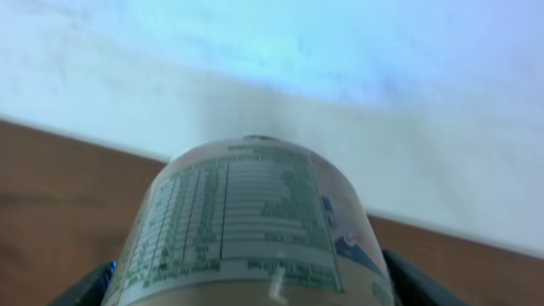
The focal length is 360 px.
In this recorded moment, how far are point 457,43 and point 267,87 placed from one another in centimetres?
12.9

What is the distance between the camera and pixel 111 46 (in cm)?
26.8

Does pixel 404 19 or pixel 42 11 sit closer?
pixel 404 19

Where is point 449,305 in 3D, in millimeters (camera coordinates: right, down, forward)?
(32, 28, 67)

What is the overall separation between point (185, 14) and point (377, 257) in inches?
8.60

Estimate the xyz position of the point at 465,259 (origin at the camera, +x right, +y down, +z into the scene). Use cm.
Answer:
(18.9, 10.4, 36.0)

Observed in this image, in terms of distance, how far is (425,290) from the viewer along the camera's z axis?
0.07 m

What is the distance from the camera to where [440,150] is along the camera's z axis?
0.30m

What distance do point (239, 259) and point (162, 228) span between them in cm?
2.0

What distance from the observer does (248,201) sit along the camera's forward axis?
7.2cm

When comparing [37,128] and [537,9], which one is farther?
[37,128]

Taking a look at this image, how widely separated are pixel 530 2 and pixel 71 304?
0.862ft

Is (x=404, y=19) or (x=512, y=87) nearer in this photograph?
(x=404, y=19)

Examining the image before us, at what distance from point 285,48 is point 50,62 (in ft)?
0.66

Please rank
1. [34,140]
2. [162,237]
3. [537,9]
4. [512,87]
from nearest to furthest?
[162,237], [537,9], [512,87], [34,140]

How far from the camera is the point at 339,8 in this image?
0.745 ft

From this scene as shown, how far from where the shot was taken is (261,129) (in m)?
0.31

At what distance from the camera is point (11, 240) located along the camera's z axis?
0.883 feet

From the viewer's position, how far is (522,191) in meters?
0.32

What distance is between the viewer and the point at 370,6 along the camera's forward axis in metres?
0.22

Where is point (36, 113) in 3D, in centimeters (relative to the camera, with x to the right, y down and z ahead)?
(-23.6, -4.0, 33.5)

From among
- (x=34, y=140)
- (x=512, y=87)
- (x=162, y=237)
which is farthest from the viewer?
(x=34, y=140)

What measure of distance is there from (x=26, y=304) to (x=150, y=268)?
0.838ft
